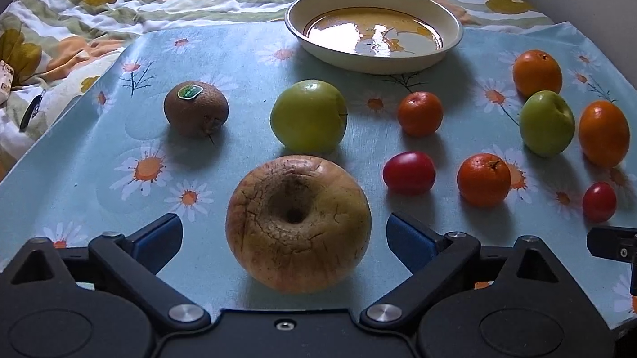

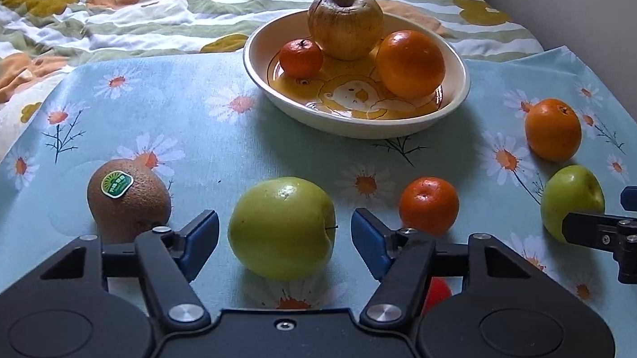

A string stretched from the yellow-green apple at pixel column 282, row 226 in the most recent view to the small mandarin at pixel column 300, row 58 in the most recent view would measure 0.18 metres.
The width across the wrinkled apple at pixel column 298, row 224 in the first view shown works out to 0.07 metres.
